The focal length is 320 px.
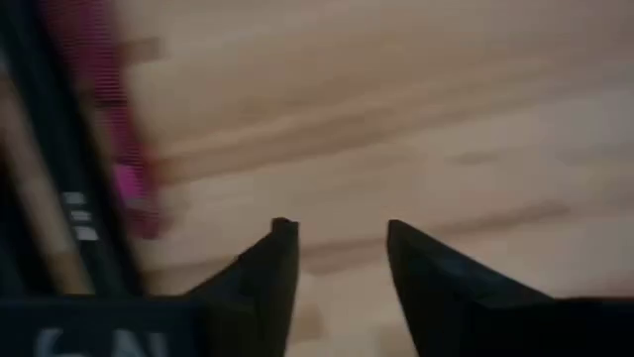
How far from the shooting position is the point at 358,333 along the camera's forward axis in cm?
20.4

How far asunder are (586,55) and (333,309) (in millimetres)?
207

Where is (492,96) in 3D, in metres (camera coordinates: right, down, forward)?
(0.098, -0.048, 0.180)

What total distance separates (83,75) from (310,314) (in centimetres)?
19.3

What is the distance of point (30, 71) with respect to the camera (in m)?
0.168

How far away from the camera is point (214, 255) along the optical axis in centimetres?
19.6

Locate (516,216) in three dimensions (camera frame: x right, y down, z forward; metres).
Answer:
(0.118, 0.021, 0.191)

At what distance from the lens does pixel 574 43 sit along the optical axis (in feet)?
0.573

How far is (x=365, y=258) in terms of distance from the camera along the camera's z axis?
0.642 ft

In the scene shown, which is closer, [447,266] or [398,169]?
[447,266]

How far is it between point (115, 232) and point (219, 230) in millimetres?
59

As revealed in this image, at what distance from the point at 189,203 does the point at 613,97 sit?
0.824ft

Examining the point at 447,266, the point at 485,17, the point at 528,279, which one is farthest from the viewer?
the point at 528,279

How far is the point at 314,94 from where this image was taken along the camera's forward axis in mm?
181

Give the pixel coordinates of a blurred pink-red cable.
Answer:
(114, 140)

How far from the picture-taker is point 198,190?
7.48 inches

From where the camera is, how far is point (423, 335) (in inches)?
3.15

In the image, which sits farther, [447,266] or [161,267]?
[161,267]
